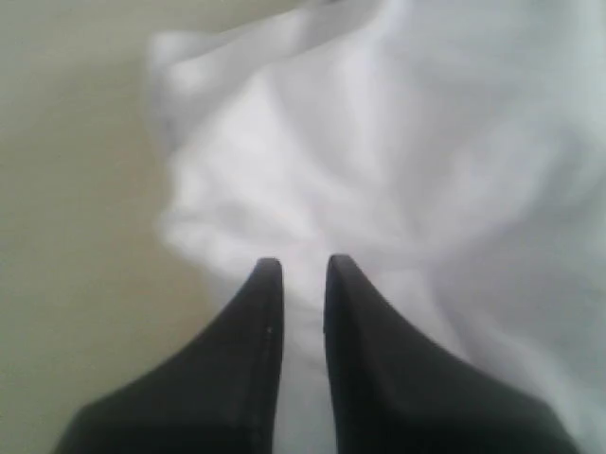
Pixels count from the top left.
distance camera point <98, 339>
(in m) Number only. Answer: 0.281
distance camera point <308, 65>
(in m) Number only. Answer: 0.264
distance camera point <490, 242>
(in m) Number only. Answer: 0.276
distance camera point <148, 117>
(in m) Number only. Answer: 0.274
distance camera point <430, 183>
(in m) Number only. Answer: 0.276
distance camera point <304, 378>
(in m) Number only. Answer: 0.283
